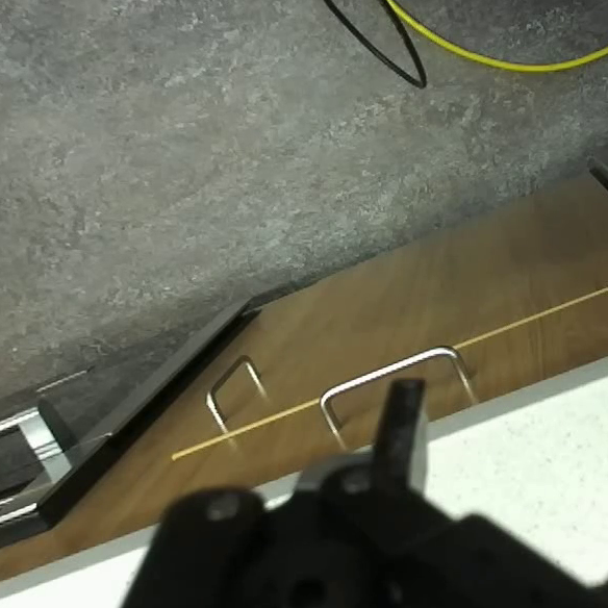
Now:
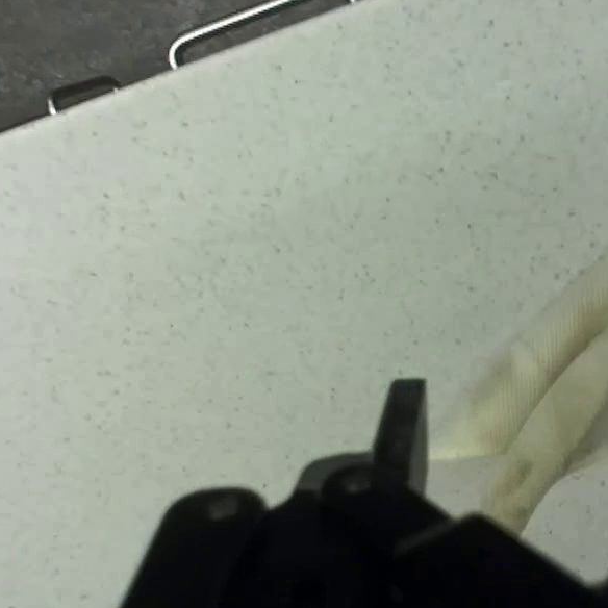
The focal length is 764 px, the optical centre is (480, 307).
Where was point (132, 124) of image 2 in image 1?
hidden
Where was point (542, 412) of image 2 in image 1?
out of view
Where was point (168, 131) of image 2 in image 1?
hidden
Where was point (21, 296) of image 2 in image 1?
out of view
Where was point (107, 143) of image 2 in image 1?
hidden
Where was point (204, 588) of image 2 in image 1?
on the gripper
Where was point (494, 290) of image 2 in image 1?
hidden
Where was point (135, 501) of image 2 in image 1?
out of view
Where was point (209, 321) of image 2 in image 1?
out of view
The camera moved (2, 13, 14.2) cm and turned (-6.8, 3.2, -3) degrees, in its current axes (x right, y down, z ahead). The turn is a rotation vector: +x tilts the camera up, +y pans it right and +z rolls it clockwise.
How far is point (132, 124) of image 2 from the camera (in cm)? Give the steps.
In image 1: hidden, so can't triangulate
Depth ~ 30.7 cm
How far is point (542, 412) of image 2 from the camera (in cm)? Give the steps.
In image 1: out of view, so can't triangulate
Depth ~ 34.7 cm
